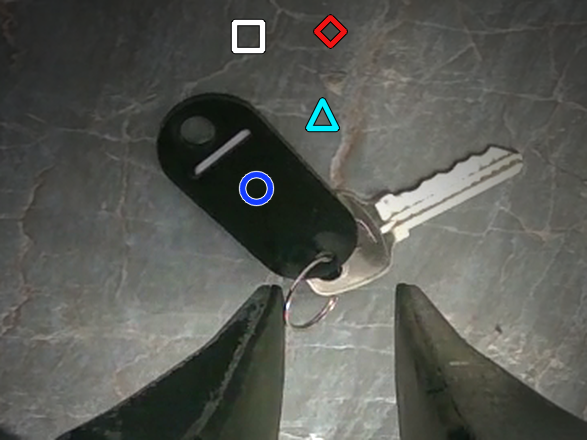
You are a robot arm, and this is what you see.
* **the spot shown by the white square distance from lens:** 0.12 metres.
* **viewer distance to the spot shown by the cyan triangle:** 0.13 metres.
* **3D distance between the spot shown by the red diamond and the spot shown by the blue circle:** 0.03 metres.
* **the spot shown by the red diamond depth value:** 0.12 metres.
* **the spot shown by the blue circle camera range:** 0.14 metres.
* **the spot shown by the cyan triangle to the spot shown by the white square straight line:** 0.02 metres.
